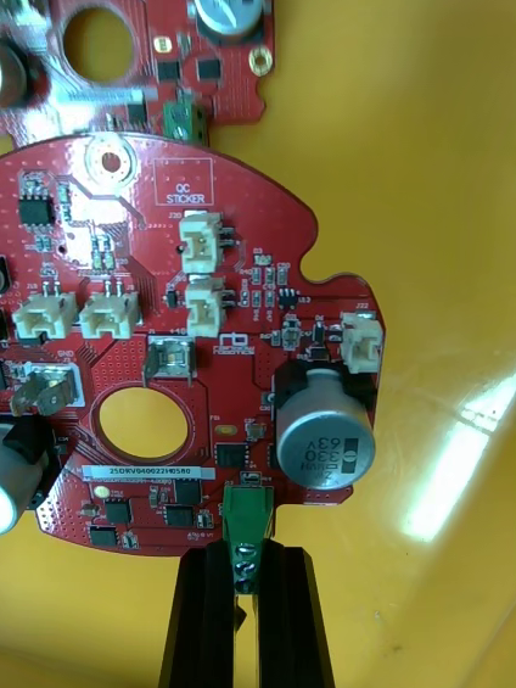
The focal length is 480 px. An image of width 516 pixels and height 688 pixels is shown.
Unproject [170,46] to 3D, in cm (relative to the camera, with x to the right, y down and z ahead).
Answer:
(-2.2, -7.6, 12.0)

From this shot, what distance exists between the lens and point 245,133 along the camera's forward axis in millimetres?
133

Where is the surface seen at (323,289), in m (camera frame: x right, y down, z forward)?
(0.013, -0.011, 0.099)

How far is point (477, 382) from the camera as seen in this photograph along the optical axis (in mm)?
158

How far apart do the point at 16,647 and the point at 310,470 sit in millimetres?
164

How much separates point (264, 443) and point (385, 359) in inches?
2.35

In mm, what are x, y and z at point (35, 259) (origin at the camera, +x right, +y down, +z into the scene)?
(-45, -17, 95)

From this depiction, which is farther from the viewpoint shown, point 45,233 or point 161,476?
point 161,476

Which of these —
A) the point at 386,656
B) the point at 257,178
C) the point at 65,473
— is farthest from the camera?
the point at 386,656

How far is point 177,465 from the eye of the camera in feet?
0.381

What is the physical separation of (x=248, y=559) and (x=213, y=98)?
115 mm

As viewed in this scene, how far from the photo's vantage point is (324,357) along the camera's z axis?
104 mm

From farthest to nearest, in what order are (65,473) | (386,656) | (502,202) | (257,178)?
(386,656)
(502,202)
(65,473)
(257,178)

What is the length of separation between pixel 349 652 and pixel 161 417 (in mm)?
122

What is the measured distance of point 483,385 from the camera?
158 mm

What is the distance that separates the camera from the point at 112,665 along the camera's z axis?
0.187m

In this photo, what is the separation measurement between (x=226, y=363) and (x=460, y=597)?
5.74 inches

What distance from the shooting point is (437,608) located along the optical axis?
0.601 feet

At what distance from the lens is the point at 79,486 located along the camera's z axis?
0.386ft

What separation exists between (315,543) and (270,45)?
159mm

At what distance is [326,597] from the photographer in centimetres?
18.0

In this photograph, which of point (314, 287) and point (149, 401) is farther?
point (149, 401)
